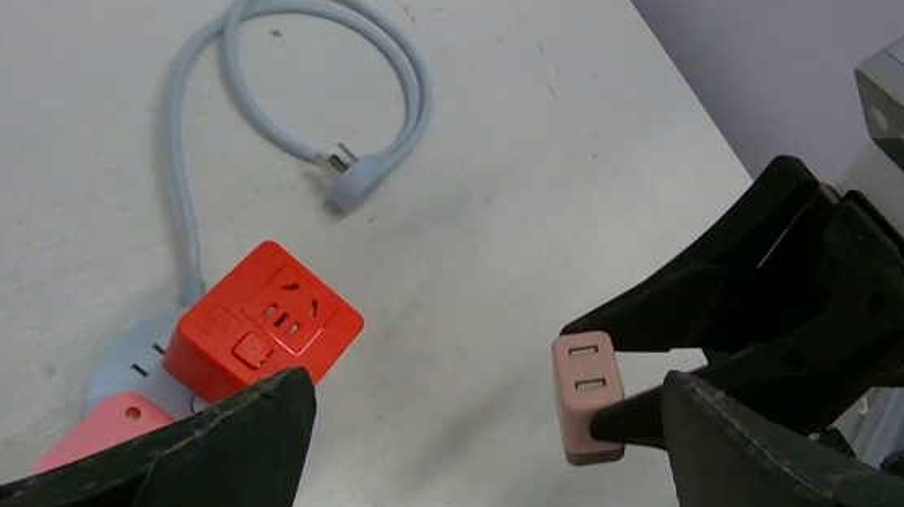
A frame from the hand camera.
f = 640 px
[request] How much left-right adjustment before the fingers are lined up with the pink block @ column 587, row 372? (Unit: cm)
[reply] The side offset from the fingertips to the pink block @ column 587, row 372 works out to 3.7 cm right.
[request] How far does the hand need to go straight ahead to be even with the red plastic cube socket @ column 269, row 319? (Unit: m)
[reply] Projected onto the approach axis, the distance from the fingertips to the red plastic cube socket @ column 269, row 319 comes to 0.088 m.
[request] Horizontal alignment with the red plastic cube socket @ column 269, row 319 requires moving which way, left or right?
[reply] Compared with the jaws, the red plastic cube socket @ column 269, row 319 is off to the left.
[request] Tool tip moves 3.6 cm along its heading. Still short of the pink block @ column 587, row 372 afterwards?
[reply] Yep
